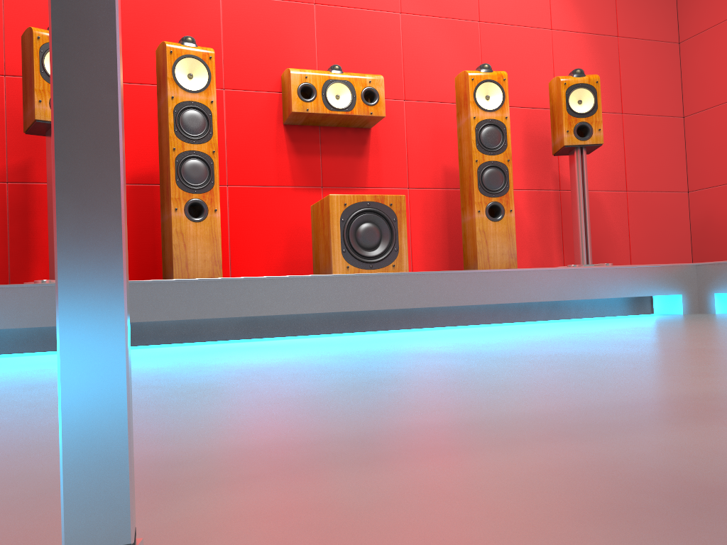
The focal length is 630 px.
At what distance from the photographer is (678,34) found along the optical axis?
4.20 meters

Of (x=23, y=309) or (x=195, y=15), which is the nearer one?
(x=23, y=309)

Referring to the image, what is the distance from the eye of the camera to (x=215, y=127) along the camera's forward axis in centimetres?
269

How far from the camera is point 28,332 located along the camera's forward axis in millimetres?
2375

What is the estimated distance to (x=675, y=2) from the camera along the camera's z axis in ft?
13.8

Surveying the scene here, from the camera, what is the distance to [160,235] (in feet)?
10.2

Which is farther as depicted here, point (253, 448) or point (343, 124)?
point (343, 124)

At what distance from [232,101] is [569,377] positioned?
8.48ft

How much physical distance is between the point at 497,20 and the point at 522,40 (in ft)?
0.66

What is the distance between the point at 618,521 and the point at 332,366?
1.07 m

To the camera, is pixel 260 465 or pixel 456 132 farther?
pixel 456 132

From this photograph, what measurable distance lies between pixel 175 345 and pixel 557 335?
1.41 meters

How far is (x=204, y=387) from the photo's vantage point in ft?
3.98

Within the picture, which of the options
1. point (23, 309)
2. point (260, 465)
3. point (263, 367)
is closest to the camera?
point (260, 465)

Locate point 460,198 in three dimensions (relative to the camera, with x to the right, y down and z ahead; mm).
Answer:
(510, -391, 3315)

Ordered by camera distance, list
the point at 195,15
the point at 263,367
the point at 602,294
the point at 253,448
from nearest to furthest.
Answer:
the point at 253,448 < the point at 263,367 < the point at 602,294 < the point at 195,15

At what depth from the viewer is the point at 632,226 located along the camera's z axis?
4.01 metres

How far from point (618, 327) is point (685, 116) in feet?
8.07

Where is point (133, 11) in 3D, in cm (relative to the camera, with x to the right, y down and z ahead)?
(-114, -129, 311)

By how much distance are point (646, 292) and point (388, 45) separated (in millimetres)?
1907

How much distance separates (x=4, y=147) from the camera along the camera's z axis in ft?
9.54

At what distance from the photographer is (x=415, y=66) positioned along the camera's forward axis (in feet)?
11.8

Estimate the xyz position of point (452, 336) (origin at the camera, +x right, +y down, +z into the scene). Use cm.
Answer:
(32, 23, 228)
